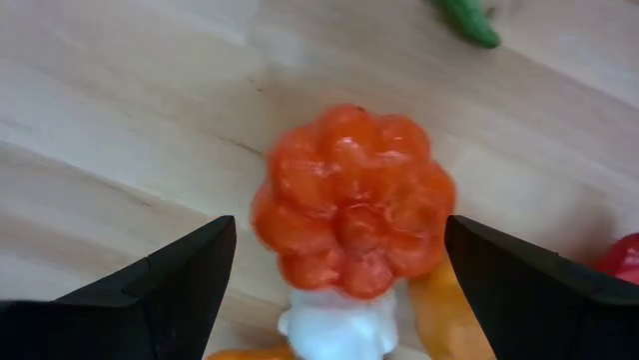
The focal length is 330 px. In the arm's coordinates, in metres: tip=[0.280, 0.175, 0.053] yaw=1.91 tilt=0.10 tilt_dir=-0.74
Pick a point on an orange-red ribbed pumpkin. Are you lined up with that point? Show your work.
Orange-red ribbed pumpkin: at (351, 201)
Spot straight below the gripper: (349, 225)
Error right in the picture ≈ 0.000 m
Error up in the picture ≈ 0.007 m
Picture right, in the arm's axes = (cos(yaw), sin(yaw)) = (cos(1.91), sin(1.91)) = (-0.333, 0.943)
Picture up, in the arm's axes = (-sin(yaw), cos(yaw)) = (-0.943, -0.333)
Move = error right * picture right + error up * picture up = 0.000 * (-0.333, 0.943) + 0.007 * (-0.943, -0.333) = (-0.007, -0.002) m
Target = tip + move = (0.280, 0.175) + (-0.007, -0.002) = (0.273, 0.173) m
Distance to move = sqrt((-0.007)^2 + (-0.002)^2) = 0.007 m
Lined up (within 0.02 m)? 0.007 < 0.02, so yes
